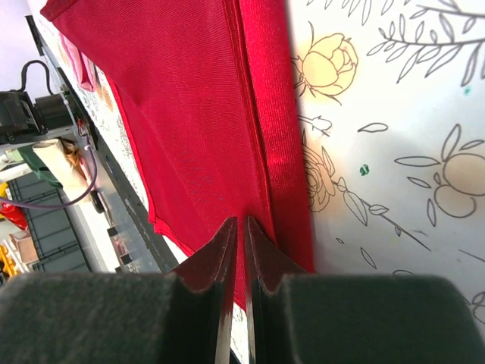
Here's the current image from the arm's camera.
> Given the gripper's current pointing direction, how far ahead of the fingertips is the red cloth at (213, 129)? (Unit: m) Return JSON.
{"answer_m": 0.031}
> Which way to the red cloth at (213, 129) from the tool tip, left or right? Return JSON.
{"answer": "left"}
